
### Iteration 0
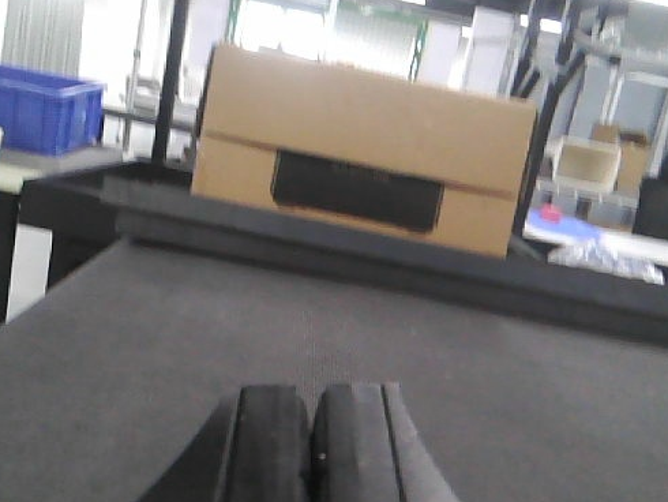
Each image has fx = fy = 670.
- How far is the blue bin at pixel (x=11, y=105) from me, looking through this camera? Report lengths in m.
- About 1.339 m.
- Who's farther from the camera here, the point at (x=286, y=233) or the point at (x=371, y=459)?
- The point at (x=286, y=233).
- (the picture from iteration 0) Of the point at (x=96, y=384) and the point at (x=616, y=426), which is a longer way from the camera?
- The point at (x=616, y=426).
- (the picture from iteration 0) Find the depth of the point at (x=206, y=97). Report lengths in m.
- About 0.943 m.

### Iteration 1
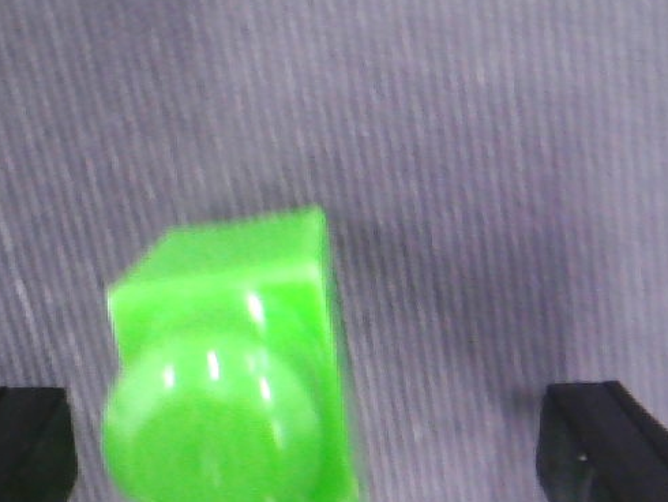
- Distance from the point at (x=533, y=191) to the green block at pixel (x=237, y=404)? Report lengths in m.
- About 0.067 m.

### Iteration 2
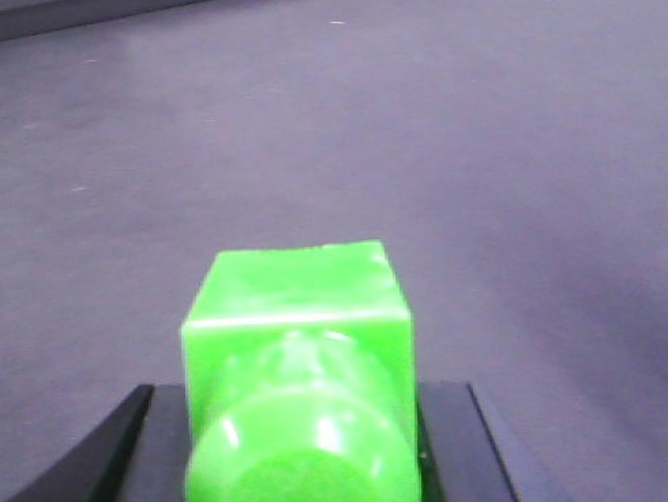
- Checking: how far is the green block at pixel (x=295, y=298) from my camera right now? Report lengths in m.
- About 0.102 m.
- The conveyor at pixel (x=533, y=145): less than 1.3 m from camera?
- Yes.
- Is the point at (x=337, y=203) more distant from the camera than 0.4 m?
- Yes.
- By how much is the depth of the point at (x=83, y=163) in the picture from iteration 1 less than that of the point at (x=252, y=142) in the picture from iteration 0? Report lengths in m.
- 0.805 m.
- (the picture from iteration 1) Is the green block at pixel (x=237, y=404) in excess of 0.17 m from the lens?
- No.
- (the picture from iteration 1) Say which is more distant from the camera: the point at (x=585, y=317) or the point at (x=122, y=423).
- The point at (x=585, y=317).
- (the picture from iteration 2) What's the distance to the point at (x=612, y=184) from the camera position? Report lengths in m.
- About 0.719 m.
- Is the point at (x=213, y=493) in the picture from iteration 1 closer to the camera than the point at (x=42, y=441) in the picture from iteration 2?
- Yes.
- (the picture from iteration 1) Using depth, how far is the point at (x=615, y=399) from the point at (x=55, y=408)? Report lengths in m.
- About 0.081 m.
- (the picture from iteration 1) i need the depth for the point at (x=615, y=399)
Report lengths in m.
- About 0.101 m.
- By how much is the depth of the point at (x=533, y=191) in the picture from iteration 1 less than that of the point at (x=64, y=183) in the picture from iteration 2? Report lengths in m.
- 0.560 m.
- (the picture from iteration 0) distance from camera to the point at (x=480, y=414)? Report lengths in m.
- About 0.605 m.
